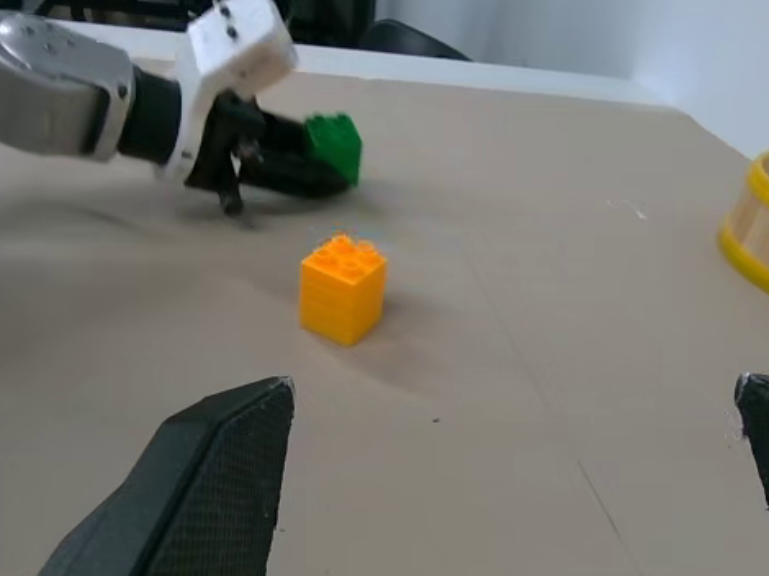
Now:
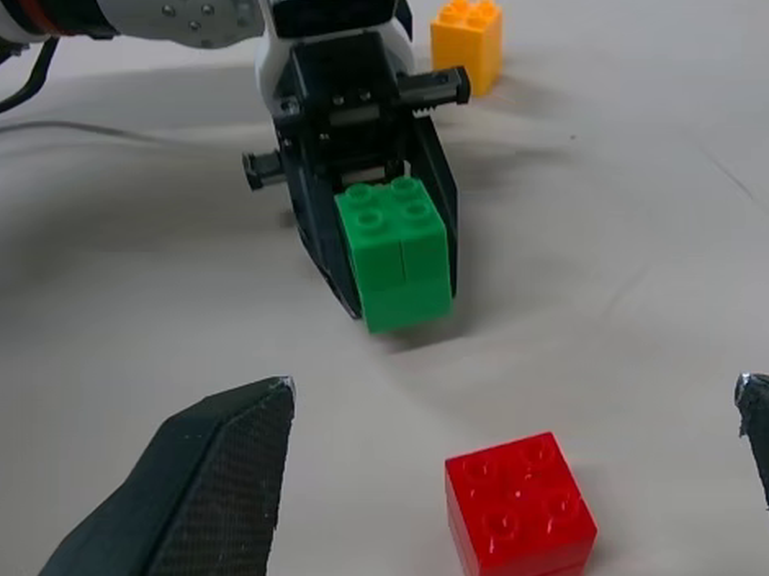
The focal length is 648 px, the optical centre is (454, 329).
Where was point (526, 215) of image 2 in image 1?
[367, 502]
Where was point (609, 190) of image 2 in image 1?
[470, 485]
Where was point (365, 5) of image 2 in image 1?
moved
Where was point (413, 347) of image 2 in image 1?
out of view
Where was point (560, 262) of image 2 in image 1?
out of view
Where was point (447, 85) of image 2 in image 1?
moved
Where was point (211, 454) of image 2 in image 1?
on the gripper
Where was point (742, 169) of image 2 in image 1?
[619, 481]
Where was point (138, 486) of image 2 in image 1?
on the gripper
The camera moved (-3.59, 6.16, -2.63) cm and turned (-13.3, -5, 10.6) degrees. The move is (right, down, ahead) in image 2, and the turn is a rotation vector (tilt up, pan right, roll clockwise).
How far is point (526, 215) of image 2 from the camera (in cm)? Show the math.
In image 1: (367, 502)
Lens distortion: small
With the camera's turn undone = (367, 502) rotated by (13.3, 5, -10.6) degrees = (444, 355)
Parallax in y = 355 − 215 = 140 px
Pixels from centre = 355 − 329 = 26 px
Depth = (focal length × move down − pixels from centre × move ahead) / parallax = (648 × 6.16 − 26 × (-2.63)) / 140 = (3991.68 − (-68.38)) / 140 = 4060.06 / 140 = 29.0 cm
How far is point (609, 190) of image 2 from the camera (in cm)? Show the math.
In image 1: (470, 485)
Lens distortion: small
With the camera's turn undone = (470, 485) rotated by (13.3, 5, -10.6) degrees = (540, 322)
Parallax in y = 322 − 190 = 132 px
Pixels from centre = 322 − 329 = -7 px
Depth = (focal length × move down − pixels from centre × move ahead) / parallax = (648 × 6.16 − (-7) × (-2.63)) / 132 = (3991.68 − 18.41) / 132 = 3973.27 / 132 = 30.1 cm
